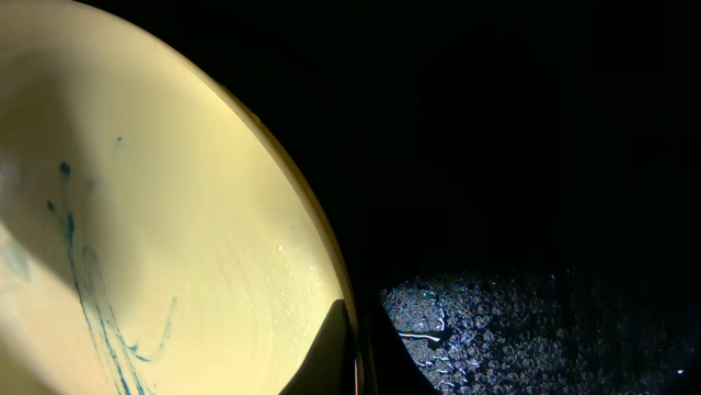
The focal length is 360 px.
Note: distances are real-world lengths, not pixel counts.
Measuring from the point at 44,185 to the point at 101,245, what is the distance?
0.029 m

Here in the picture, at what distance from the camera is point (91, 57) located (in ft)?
0.337

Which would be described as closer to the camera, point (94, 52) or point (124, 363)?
point (94, 52)

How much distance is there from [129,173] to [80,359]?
90 millimetres

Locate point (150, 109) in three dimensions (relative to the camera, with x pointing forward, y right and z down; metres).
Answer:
(0.101, -0.056, -0.025)

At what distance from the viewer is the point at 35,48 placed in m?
0.107

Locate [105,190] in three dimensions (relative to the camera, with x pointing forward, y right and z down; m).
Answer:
(0.115, -0.079, -0.002)

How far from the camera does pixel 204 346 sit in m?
0.121

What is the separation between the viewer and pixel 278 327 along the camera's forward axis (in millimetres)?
109

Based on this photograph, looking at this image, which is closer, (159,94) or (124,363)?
(159,94)

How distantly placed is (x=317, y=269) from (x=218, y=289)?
35 millimetres

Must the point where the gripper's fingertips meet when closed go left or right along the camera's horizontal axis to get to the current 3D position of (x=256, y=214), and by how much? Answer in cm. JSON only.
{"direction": "left", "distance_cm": 2.5}

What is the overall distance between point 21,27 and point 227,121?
7.3 centimetres

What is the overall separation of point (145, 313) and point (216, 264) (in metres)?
0.041

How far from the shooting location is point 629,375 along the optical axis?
93 millimetres

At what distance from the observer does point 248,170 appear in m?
0.098

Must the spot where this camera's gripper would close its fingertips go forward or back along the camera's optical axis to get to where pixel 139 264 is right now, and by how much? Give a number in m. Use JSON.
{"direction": "forward", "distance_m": 0.026}

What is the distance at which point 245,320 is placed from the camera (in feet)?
0.367

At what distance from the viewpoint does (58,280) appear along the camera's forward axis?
0.442ft

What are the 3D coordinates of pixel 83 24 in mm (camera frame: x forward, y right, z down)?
(100, -75, -49)

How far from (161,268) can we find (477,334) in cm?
10.2

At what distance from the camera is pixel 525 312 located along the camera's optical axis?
0.097 m

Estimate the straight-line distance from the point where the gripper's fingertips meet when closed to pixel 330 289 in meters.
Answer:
0.011

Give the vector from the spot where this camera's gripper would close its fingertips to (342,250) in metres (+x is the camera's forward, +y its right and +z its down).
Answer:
(0.010, -0.001, -0.019)

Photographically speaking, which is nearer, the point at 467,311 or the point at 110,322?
the point at 467,311
